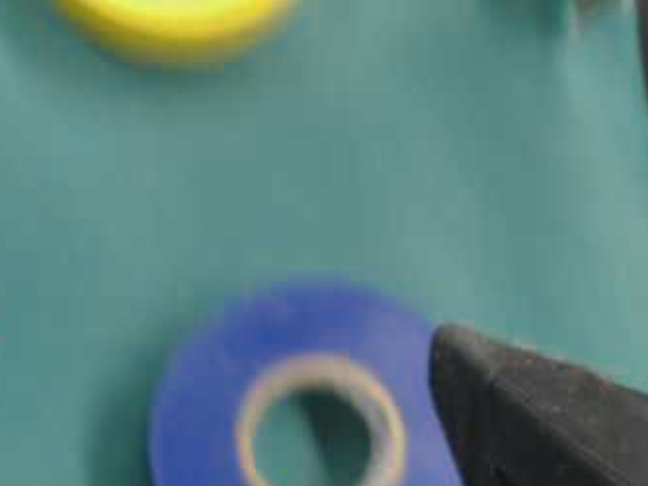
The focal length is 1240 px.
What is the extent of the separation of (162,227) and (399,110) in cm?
6.8

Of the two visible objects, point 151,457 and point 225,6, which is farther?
point 225,6

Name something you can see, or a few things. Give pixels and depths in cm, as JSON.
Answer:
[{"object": "blue tape", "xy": [311, 447], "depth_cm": 29.2}]

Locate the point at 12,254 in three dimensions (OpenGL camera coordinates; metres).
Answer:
(-0.073, -0.003, -0.294)

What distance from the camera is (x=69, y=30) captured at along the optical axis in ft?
1.028

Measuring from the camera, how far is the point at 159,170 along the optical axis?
0.307 metres

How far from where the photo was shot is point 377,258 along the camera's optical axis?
31.1cm

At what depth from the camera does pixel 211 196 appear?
0.308 meters

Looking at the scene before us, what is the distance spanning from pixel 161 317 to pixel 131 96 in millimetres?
57

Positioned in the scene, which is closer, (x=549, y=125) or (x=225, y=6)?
(x=225, y=6)

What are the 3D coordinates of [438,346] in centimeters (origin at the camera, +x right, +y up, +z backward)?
(1.5, -1.4, -16.8)

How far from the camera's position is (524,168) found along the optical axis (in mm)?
326

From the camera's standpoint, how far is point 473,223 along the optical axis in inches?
12.56

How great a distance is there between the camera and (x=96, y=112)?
0.308m

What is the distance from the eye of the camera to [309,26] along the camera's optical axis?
1.070 ft

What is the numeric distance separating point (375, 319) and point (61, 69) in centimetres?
10.0

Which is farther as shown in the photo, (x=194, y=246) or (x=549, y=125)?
(x=549, y=125)

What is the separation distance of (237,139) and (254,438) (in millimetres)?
75
